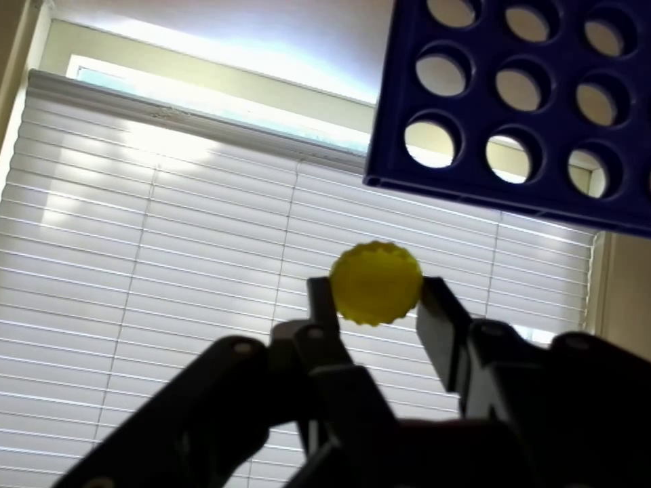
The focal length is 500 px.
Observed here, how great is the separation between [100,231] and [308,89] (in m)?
0.369

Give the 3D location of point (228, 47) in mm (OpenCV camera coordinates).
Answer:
(-126, -253, 635)

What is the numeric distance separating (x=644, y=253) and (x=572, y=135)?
72.9cm

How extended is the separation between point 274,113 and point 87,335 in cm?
40.9

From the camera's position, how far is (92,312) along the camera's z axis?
615 millimetres

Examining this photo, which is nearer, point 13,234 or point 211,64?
point 13,234

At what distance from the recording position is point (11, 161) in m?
0.608

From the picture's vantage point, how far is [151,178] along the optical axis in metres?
0.653

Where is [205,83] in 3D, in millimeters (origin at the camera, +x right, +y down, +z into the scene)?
(-176, -236, 719)

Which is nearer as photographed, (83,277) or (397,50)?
(397,50)

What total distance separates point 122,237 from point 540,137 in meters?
0.549

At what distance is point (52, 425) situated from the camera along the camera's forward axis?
0.590 m

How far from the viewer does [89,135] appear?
63.6 cm

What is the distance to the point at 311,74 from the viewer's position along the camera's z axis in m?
0.672

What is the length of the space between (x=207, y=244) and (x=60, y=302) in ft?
0.654

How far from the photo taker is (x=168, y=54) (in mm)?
708

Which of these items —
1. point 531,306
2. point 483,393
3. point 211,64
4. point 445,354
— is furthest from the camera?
point 531,306

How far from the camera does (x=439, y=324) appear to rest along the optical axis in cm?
14.7

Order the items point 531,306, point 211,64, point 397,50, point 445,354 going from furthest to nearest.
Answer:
point 531,306 > point 211,64 > point 397,50 > point 445,354

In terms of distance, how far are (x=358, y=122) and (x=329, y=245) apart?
202mm

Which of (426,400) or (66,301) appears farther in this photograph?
(426,400)

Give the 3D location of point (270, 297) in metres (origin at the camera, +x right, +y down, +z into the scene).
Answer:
(-0.076, 0.075, 0.683)

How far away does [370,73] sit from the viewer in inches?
25.35
